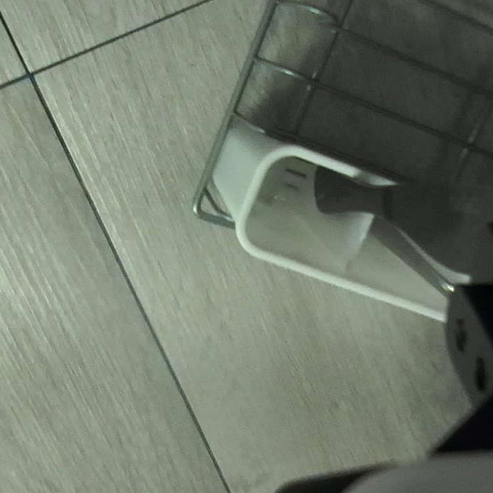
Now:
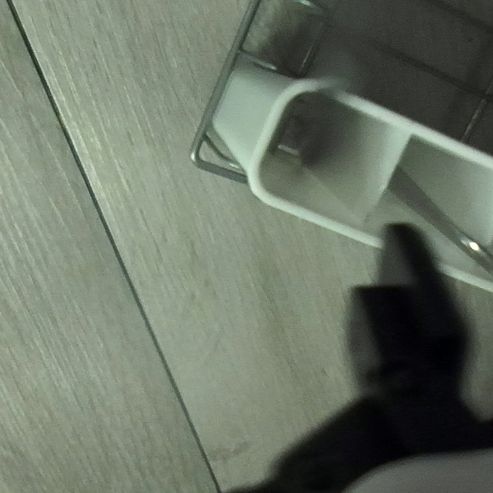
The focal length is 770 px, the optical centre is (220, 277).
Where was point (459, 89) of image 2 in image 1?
[450, 141]
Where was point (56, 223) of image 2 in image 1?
[81, 277]
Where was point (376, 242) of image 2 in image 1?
[359, 287]
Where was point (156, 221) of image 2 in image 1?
[173, 272]
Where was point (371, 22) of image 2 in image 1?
[363, 84]
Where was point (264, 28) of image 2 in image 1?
[257, 92]
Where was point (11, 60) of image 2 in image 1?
[37, 134]
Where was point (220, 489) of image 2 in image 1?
out of view
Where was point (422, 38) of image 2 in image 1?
[412, 96]
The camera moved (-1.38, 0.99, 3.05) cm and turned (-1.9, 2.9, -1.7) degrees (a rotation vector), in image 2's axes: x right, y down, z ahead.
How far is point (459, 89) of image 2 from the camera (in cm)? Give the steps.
Match in image 1: (450, 141)
Lens distortion: small
Without the rotation = (450, 141) rotated by (1.9, -2.9, 1.7) degrees = (414, 123)
Disparity in x = 414 − 459 = -45 px
Pixels from centre = 414 − 220 = 194 px
Depth = (focal length × move right − pixels from centre × move ahead) / disparity = (770 × (-1.38) − 194 × 3.05) / (-45) = (-1062.6 − 591.7) / (-45) = -1654.3 / (-45) = 36.8 cm
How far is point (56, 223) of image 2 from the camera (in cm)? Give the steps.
Match in image 1: (81, 277)
Lens distortion: small
Without the rotation = (81, 277) rotated by (1.9, -2.9, 1.7) degrees = (41, 247)
Disparity in y = 247 − 223 = 24 px
Pixels from centre = 247 − 277 = -30 px
Depth = (focal length × move down − pixels from centre × move ahead) / disparity = (770 × 0.99 − (-30) × 3.05) / 24 = (762.3 − (-91.5)) / 24 = 853.8 / 24 = 35.6 cm
